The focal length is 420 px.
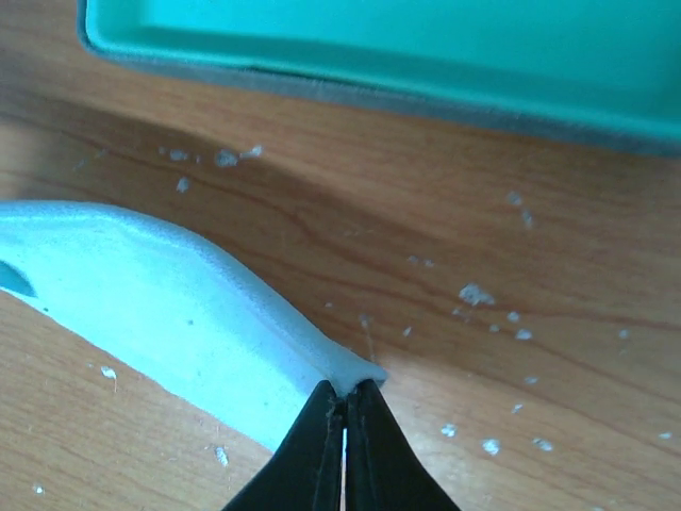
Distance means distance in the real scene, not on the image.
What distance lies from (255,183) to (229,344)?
0.05 m

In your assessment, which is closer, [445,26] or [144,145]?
[445,26]

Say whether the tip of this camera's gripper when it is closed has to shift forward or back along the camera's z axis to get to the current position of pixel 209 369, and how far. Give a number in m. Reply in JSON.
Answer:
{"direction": "forward", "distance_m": 0.019}

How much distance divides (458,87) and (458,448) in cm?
9.9

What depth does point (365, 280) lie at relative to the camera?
11.9 cm

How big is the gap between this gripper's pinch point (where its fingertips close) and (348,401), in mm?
13

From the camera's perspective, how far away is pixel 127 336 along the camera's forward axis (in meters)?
0.13

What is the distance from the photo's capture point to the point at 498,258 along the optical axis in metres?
0.11

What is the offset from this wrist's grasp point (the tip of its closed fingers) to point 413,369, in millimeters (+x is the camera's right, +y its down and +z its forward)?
(19, 1, 23)

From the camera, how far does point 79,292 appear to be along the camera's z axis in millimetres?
131

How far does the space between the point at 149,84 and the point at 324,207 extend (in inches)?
2.64

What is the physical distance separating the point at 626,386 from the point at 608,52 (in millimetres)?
84

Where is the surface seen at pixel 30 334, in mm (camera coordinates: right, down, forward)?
(-111, 29, 148)

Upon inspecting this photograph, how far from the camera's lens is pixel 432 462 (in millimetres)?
121

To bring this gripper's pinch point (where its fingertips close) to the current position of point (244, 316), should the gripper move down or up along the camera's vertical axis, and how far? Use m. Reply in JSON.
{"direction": "up", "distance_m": 0.018}

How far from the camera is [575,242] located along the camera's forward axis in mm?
106

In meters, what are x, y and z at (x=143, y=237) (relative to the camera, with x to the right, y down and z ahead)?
(-0.051, -0.004, 0.107)

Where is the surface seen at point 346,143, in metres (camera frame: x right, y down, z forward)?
(0.002, -0.031, 0.116)

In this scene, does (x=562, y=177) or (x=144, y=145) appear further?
(x=144, y=145)

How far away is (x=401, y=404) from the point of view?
0.12 metres

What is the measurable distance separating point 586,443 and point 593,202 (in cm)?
6.4

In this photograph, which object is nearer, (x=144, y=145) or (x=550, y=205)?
(x=550, y=205)

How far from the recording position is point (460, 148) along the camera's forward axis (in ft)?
0.36

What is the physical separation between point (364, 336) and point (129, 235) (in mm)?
70

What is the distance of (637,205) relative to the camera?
102 millimetres
